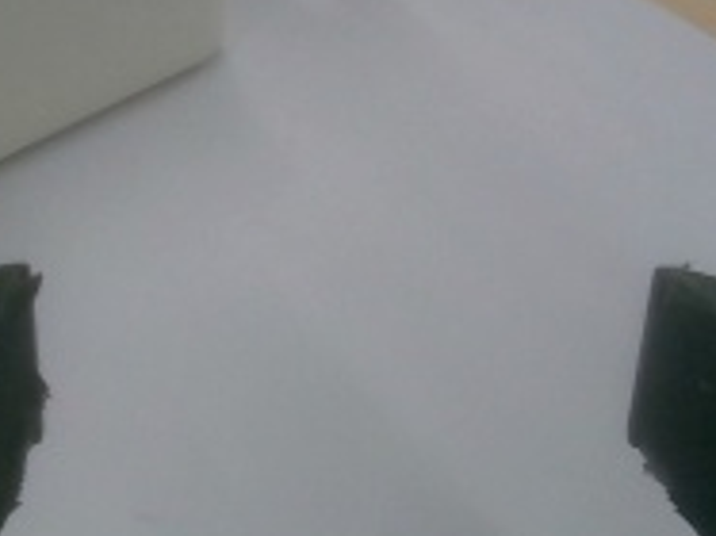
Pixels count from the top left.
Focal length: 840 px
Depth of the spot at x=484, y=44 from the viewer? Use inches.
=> 12.7 in.
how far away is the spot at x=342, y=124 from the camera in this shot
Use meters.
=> 0.291 m.
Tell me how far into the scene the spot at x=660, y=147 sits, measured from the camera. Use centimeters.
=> 29.5 cm.
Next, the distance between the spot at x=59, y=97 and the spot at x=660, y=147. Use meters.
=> 0.202 m.
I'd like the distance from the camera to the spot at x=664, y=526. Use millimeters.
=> 213 mm.
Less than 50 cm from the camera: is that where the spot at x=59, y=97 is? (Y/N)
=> Y.
